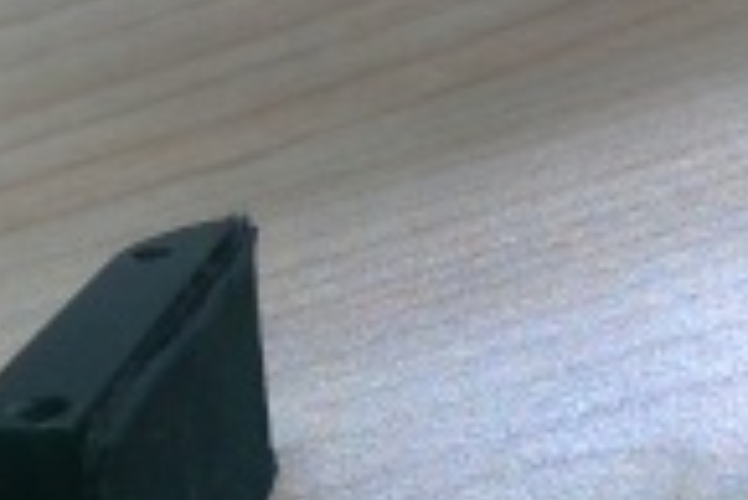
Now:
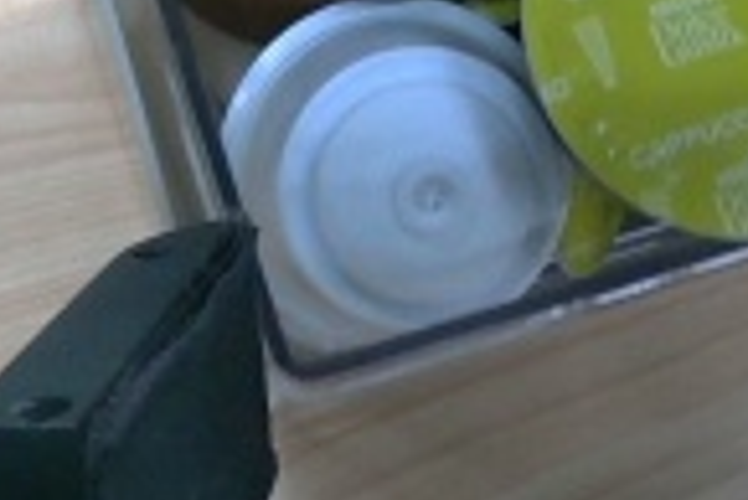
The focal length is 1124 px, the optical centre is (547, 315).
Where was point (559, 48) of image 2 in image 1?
out of view
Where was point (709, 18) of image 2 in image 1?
out of view
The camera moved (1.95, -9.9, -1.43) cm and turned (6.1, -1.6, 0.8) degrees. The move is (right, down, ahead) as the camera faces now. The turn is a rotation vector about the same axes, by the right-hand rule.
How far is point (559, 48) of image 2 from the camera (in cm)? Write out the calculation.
Match in image 1: out of view, so can't triangulate
Estimated depth: about 13.2 cm
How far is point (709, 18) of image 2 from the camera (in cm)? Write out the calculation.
Match in image 1: out of view, so can't triangulate
Estimated depth: about 13.6 cm
